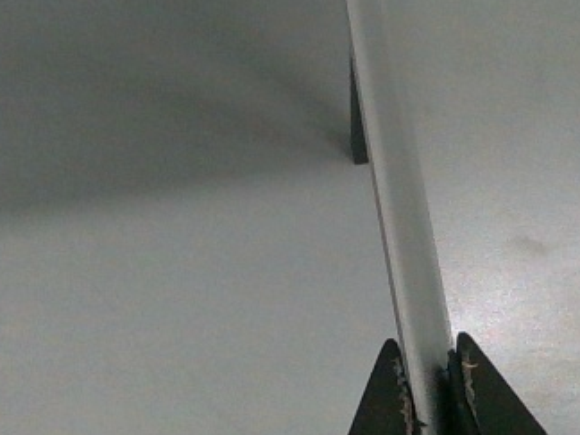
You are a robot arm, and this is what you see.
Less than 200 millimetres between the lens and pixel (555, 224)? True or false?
true
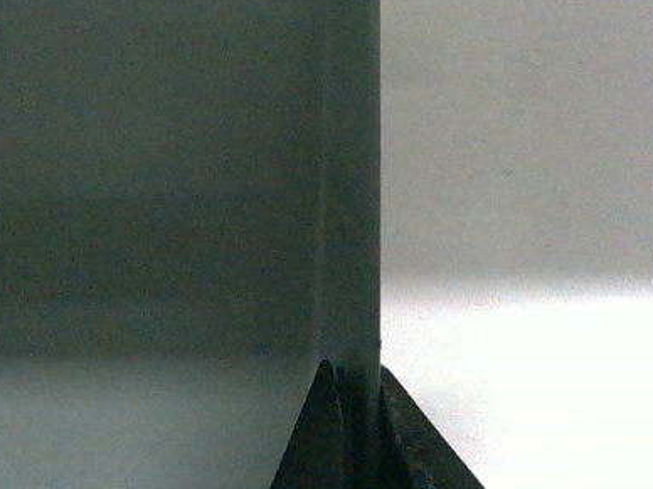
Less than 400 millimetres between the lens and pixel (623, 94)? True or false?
true
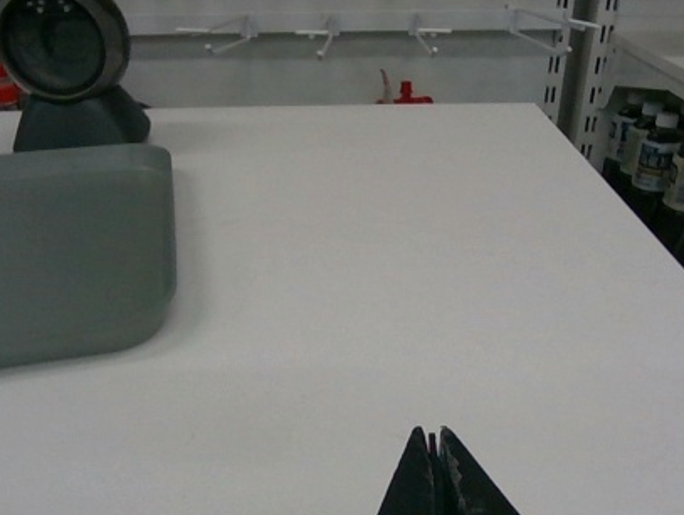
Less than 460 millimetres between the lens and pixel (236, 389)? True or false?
true
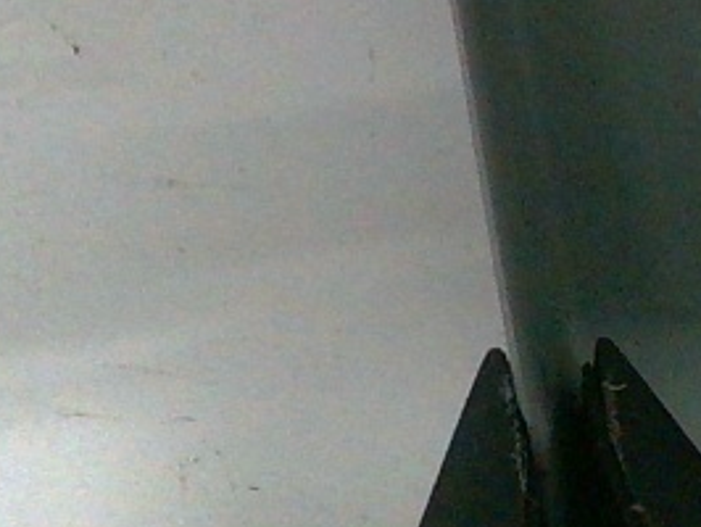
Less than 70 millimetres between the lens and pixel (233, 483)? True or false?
false
